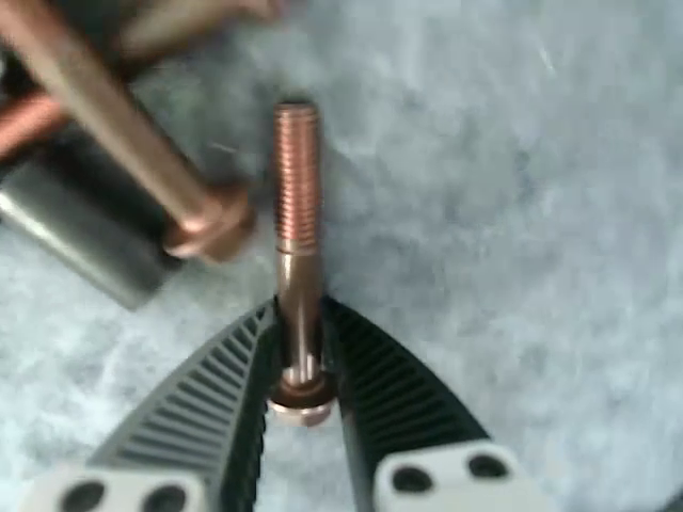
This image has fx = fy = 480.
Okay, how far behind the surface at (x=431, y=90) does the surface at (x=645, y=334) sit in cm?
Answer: 3.2
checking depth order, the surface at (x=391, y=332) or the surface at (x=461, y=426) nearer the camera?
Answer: surface at (x=461, y=426)
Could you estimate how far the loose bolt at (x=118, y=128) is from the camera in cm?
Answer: 8.4
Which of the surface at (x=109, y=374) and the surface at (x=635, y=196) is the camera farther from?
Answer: surface at (x=109, y=374)
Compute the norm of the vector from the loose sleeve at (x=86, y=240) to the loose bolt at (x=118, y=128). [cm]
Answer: 2.5
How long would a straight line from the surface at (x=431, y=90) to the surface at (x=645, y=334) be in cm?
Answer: 8.7
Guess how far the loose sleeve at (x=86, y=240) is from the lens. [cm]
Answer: 9.6
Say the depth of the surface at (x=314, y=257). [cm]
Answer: 10.8
